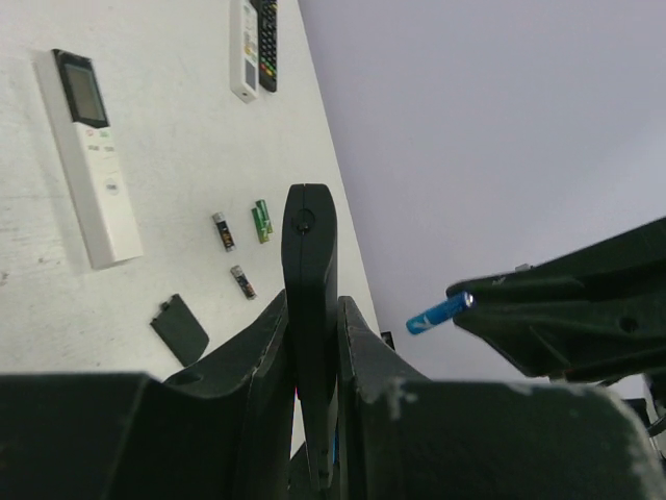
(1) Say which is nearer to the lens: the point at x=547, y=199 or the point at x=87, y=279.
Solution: the point at x=87, y=279
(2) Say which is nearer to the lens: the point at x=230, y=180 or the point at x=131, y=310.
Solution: the point at x=131, y=310
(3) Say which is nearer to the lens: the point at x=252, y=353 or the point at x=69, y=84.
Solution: the point at x=252, y=353
